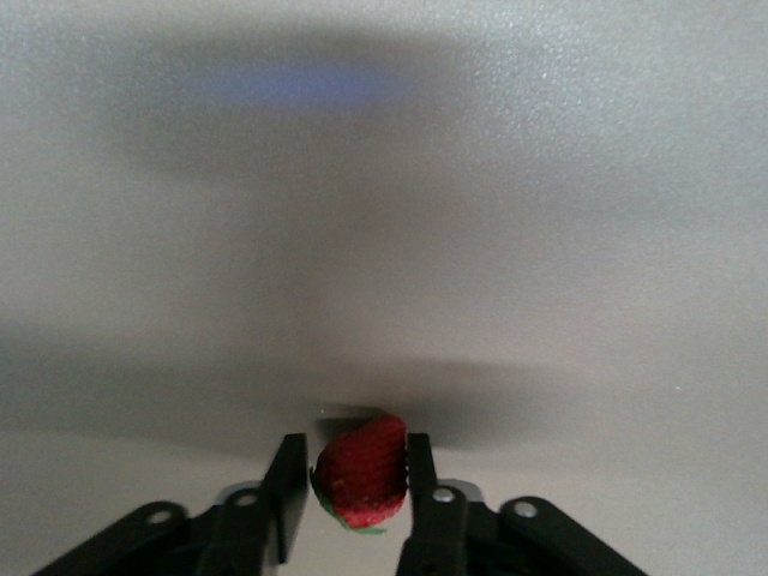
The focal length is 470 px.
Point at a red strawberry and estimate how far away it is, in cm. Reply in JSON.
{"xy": [361, 474], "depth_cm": 14.0}
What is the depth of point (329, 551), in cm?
19.1
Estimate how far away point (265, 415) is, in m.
0.163
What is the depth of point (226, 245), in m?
0.137
